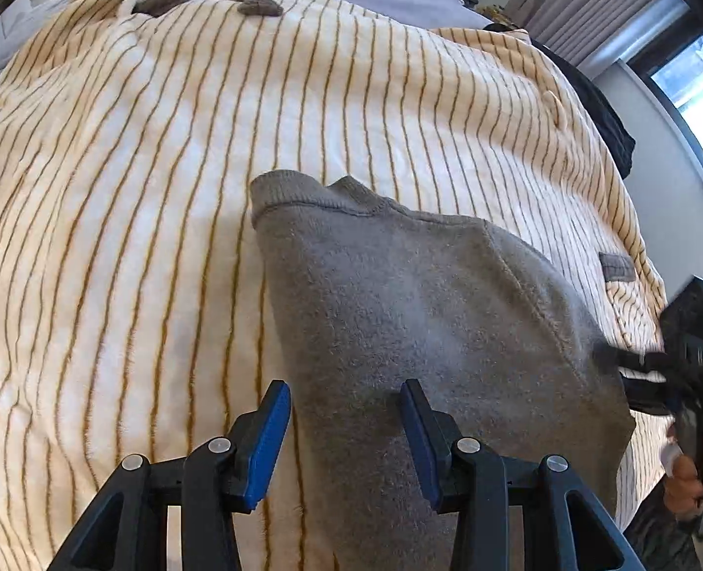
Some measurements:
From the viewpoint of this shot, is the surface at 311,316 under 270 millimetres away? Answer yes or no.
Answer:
Yes.
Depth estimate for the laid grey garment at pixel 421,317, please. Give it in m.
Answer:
0.161 metres.
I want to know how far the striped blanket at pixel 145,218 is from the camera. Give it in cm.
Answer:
16.3 centimetres.
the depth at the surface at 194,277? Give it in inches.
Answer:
6.5 inches.
